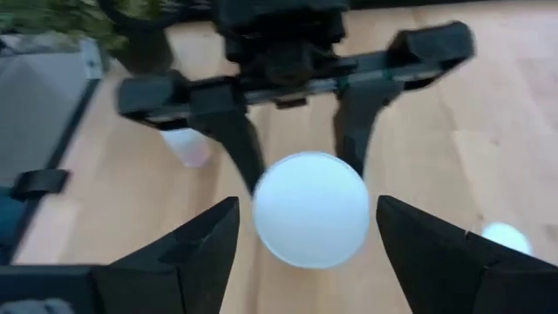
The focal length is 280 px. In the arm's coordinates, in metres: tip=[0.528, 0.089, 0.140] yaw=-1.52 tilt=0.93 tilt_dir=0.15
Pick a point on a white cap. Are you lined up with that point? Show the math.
White cap: pixel (310, 209)
Going straight down, the gripper lands at: (307, 206)
Offset right in the image ≈ 0.001 m
Offset up in the image ≈ -0.001 m
Image right, in the arm's axes = (cos(yaw), sin(yaw)) = (cos(-1.52), sin(-1.52)) = (0.051, -0.999)
Image up, in the arm's axes = (-sin(yaw), cos(yaw)) = (0.999, 0.051)
Move = offset right * image right + offset up * image up = 0.001 * (0.051, -0.999) + (-0.001) * (0.999, 0.051) = (-0.001, -0.001) m
Target = tip + move = (0.528, 0.089) + (-0.001, -0.001) = (0.527, 0.088) m
Distance to move = sqrt((-0.001)^2 + (-0.001)^2) = 0.001 m
Lined up (within 0.02 m)? 0.001 < 0.02, so yes
